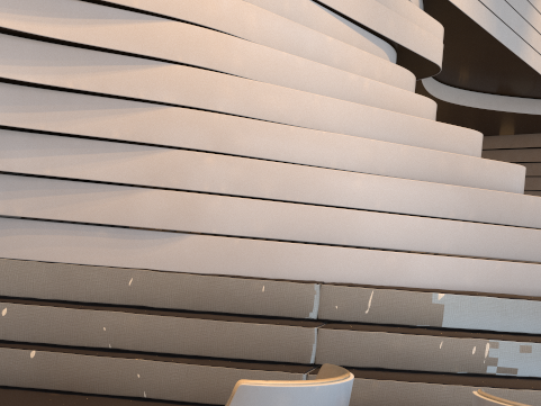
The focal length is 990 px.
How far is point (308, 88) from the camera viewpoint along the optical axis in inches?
194

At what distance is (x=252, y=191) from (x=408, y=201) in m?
0.90

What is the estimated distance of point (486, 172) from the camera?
545 cm

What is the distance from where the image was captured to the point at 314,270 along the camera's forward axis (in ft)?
14.9

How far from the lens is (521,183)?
567 cm

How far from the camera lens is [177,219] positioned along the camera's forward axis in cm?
429

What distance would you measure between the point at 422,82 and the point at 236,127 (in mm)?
5647

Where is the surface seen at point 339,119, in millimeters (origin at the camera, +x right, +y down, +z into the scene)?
(334, -407, 4925)

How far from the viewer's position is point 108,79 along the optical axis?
4.10 meters

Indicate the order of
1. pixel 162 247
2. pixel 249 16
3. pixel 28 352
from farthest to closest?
pixel 249 16 → pixel 162 247 → pixel 28 352

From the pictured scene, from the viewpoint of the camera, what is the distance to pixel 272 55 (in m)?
4.70

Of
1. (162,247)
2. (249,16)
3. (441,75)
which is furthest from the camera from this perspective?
(441,75)

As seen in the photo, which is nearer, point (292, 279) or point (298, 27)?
point (292, 279)

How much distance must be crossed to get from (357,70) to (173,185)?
1.62 meters

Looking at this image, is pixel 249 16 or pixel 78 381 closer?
pixel 78 381

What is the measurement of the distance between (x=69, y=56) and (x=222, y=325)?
1283 mm

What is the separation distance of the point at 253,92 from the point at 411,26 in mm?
2143

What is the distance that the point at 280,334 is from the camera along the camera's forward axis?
4225 millimetres

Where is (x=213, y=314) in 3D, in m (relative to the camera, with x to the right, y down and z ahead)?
(-0.25, 0.49, 4.33)

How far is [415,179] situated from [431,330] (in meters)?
0.89

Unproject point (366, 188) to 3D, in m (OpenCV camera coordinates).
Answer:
(0.46, -0.07, 4.80)

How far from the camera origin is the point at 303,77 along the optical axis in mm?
4885

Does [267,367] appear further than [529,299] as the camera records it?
No
